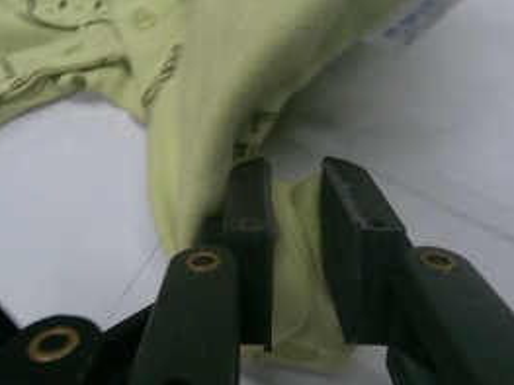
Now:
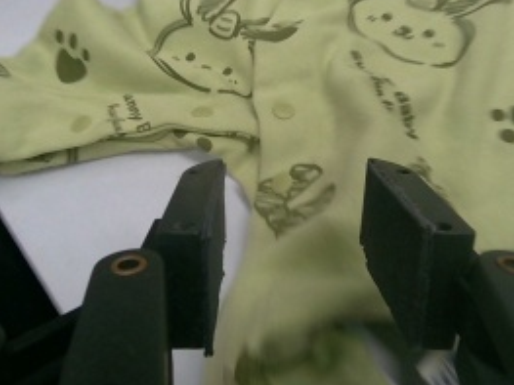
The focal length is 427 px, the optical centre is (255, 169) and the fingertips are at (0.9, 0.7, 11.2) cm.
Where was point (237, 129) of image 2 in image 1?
[106, 55]
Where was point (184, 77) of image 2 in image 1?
[52, 23]
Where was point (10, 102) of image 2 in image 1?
out of view
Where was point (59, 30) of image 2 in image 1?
out of view
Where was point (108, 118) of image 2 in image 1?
out of view
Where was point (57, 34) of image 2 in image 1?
out of view
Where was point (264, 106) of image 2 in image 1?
[125, 21]
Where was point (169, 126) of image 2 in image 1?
[40, 73]
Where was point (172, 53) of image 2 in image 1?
[46, 6]
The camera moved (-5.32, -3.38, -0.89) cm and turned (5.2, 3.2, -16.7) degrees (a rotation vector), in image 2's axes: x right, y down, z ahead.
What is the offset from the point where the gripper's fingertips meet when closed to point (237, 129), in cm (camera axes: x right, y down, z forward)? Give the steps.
Same point in image 1: (106, 55)
Lens distortion: small
Corrected for the turn = (106, 55) rotated by (-5.2, -3.2, 16.7) degrees = (117, 53)
Shift in x = 117 - 237 = -120 px
Pixels from centre = 117 - 255 = -138 px
Depth = (focal length · move right - pixels from centre · move ahead) / shift = (427 · (-5.32) - (-138) · (-0.89)) / (-120) = (-2271.64 - 122.82) / (-120) = -2394.46 / (-120) = 20.0 cm
Right of the camera = (x - centre x) · depth / focal length = (237 - 255) · 20.0 / 427 = -0.8 cm
Down from the camera = (y - centre y) · depth / focal length = (129 - 169) · 20.0 / 427 = -1.9 cm
Offset = (right, down, depth) - fingertips = (-0.8, -1.9, 20.0) - (0.9, 0.7, 11.2) = (-1.7, -2.6, 8.8) cm
Would closing now pinch that exact spot? no
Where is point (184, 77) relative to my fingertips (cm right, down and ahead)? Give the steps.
Same point in image 1: (52, 23)
Lens distortion: small
Corrected for the turn = (52, 23) rotated by (-5.2, -3.2, 16.7) degrees = (75, 7)
Shift in x = 75 - 184 = -109 px
Pixels from centre = 75 - 255 = -180 px
Depth = (focal length · move right - pixels from centre · move ahead) / shift = (427 · (-5.32) - (-180) · (-0.89)) / (-109) = (-2271.64 - 160.2) / (-109) = -2431.84 / (-109) = 22.3 cm
Right of the camera = (x - centre x) · depth / focal length = (184 - 255) · 22.3 / 427 = -3.7 cm
Down from the camera = (y - centre y) · depth / focal length = (77 - 169) · 22.3 / 427 = -4.8 cm
Offset = (right, down, depth) - fingertips = (-3.7, -4.8, 22.3) - (0.9, 0.7, 11.2) = (-4.6, -5.5, 11.1) cm
Would closing now pinch that exact spot? no
